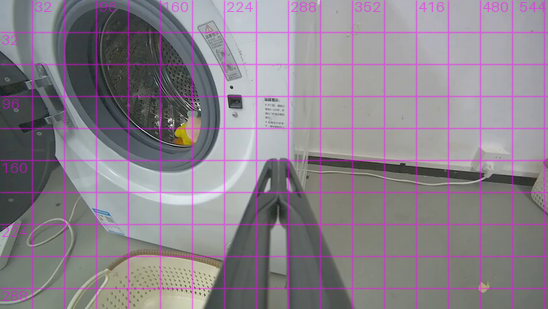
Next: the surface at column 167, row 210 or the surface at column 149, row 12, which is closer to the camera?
surface at column 149, row 12
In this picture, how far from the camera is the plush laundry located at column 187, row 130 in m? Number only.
0.532
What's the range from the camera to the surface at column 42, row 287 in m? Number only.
0.546
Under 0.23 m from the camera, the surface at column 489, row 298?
No
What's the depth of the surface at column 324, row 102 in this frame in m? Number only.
0.815
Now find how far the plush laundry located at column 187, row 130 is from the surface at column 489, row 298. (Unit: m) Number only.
0.868
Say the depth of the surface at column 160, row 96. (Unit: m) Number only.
0.572
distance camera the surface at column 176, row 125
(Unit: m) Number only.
0.584
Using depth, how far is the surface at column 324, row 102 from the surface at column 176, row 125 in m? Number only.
0.535
